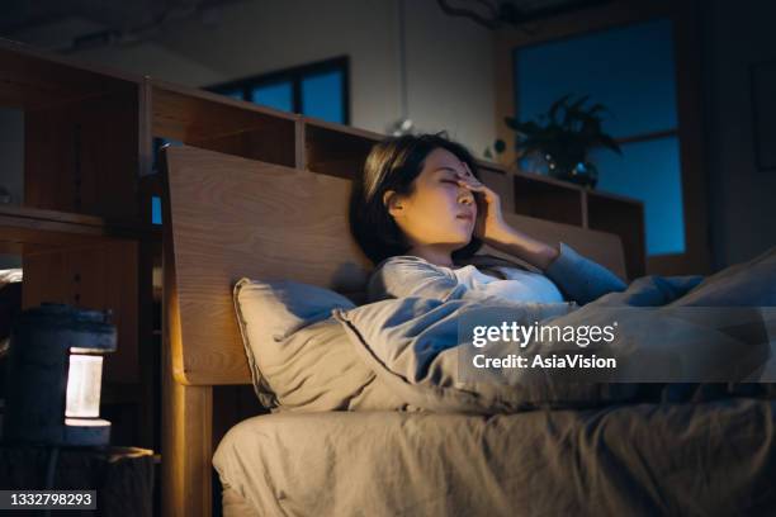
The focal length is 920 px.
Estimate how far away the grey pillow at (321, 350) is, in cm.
155.7
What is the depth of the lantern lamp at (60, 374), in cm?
135.0
